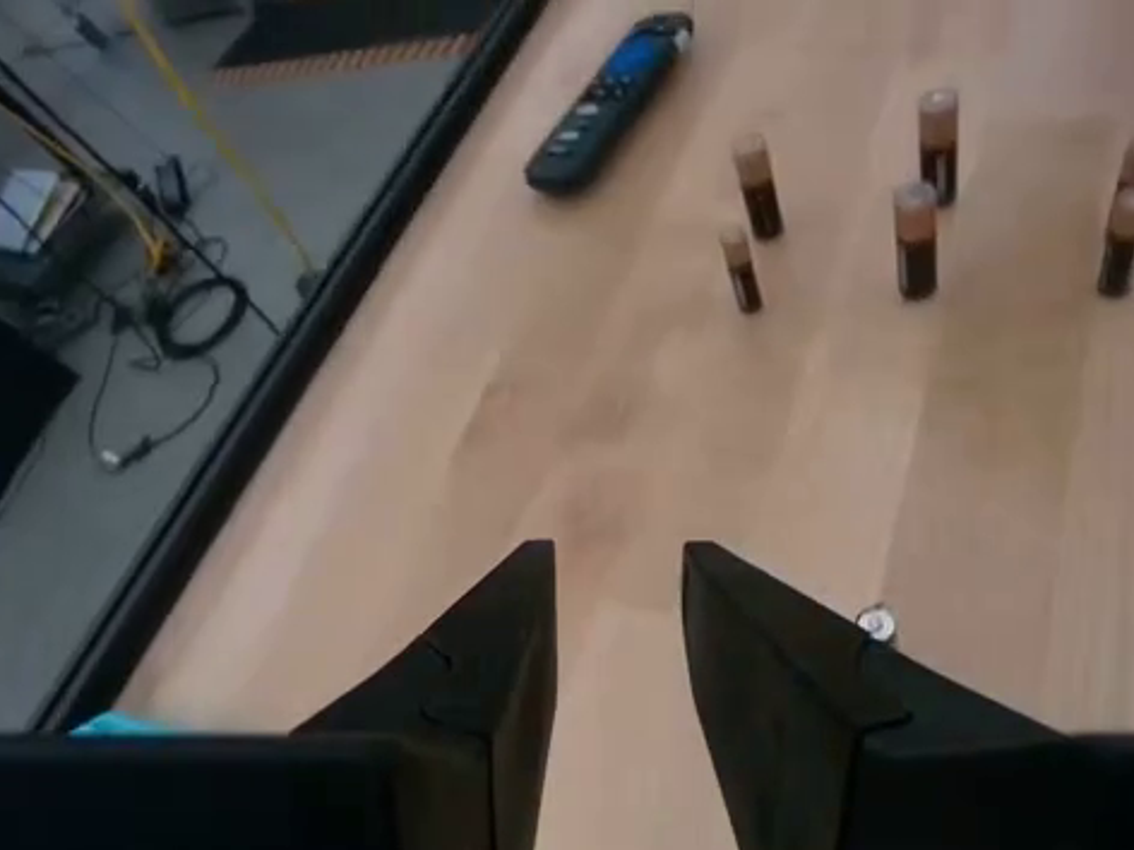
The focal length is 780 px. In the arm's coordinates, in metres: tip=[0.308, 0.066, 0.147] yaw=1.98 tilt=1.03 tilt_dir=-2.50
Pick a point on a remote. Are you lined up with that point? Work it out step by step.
Remote: pixel (606, 70)
Where the gripper would land if lowered vertically: (792, 801)
Gap right in the image ~ -0.032 m
Gap up in the image ~ 0.374 m
Image right, in the arm's axes = (cos(yaw), sin(yaw)) = (cos(1.98), sin(1.98)) = (-0.398, 0.917)
Image up, in the arm's axes = (-sin(yaw), cos(yaw)) = (-0.917, -0.398)
Move = gap right * image right + gap up * image up = -0.032 * (-0.398, 0.917) + 0.374 * (-0.917, -0.398) = (-0.330, -0.178) m
Target = tip + move = (0.308, 0.066) + (-0.330, -0.178) = (-0.022, -0.112) m
Distance to move = sqrt((-0.330)**2 + (-0.178)**2) = 0.375 m
Lined up (within 0.02 m)? 0.375 >= 0.02, so no
